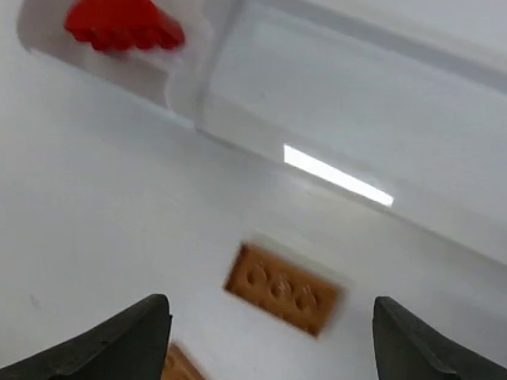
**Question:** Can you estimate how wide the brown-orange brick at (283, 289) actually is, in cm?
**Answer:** 3.3 centimeters

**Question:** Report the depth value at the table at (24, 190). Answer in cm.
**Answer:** 33.0 centimeters

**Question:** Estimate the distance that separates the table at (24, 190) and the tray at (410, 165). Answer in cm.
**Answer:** 26.1 centimeters

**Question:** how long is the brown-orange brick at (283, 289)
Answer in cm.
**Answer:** 6.5 centimeters

